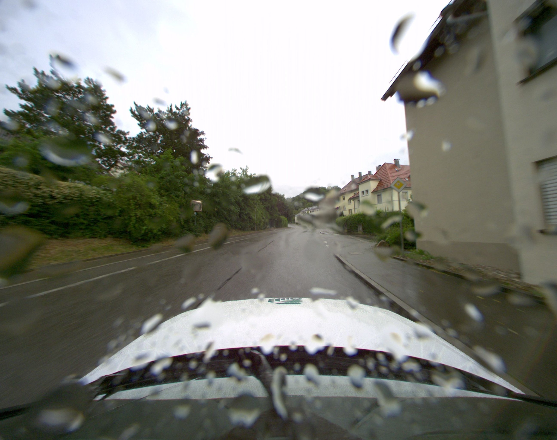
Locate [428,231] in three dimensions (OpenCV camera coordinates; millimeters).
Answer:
(4973, 425, 7111)

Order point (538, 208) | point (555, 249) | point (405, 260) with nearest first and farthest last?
point (555, 249)
point (538, 208)
point (405, 260)

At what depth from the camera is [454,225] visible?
604cm

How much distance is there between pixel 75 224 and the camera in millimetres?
9458

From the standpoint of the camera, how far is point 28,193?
7488 mm

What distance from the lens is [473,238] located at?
5.49 metres

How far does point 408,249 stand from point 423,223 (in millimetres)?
1429

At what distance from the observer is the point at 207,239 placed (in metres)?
17.9

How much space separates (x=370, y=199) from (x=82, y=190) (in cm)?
3267

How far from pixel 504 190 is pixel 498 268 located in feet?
5.91

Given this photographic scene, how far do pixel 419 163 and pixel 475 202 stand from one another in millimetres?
2493

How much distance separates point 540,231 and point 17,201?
14.4 meters

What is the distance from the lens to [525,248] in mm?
3922

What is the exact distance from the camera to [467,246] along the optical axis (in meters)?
5.66

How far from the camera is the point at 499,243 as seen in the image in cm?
485

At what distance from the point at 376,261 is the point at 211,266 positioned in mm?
5490

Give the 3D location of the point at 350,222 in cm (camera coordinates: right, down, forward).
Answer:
(794, 48, 2422)

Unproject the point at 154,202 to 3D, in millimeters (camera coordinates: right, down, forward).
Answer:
(-7521, -935, 12275)

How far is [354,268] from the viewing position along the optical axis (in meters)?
6.10

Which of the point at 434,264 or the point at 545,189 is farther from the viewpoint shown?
the point at 434,264

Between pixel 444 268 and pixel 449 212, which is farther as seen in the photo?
pixel 449 212

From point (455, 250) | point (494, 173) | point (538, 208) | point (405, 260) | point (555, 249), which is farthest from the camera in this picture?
point (405, 260)
